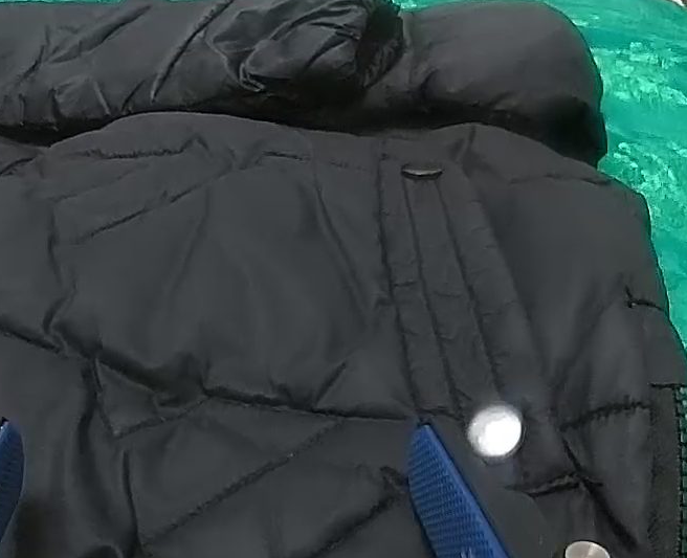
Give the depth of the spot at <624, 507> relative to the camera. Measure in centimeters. Relative to the camera, the spot at <624, 507> sits at a depth of 11.7 cm.
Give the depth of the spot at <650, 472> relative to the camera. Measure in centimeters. Relative to the camera, the spot at <650, 472> sits at a depth of 12.0 cm.
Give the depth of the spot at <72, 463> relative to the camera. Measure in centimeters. Relative to the camera, the spot at <72, 463> sits at a depth of 12.3 cm.
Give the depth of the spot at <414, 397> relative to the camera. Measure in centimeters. Relative to the camera, the spot at <414, 397> sits at a depth of 14.7 cm.
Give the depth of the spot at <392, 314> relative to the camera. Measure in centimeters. Relative to the camera, the spot at <392, 314> sits at a depth of 16.4 cm.
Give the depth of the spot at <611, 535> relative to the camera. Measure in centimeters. Relative to the camera, the spot at <611, 535> sits at a depth of 11.6 cm.
